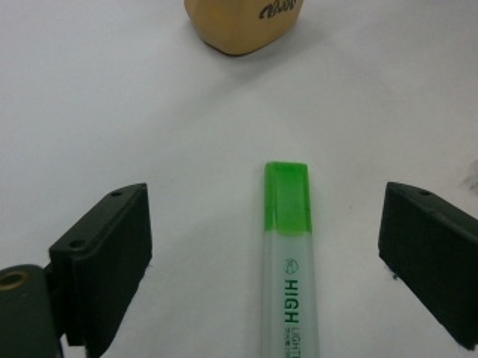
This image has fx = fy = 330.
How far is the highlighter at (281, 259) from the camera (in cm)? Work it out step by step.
Physical span ≈ 2.4 cm
Edge pixels: (263, 259), (312, 259)
Span in the image = 312 - 263 = 49 px
Distance = focal length × physical span / span in the image = 330 × 2.4 / 49 = 16.2 cm
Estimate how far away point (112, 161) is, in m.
0.187
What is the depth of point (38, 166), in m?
0.184
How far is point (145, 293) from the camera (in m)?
0.157
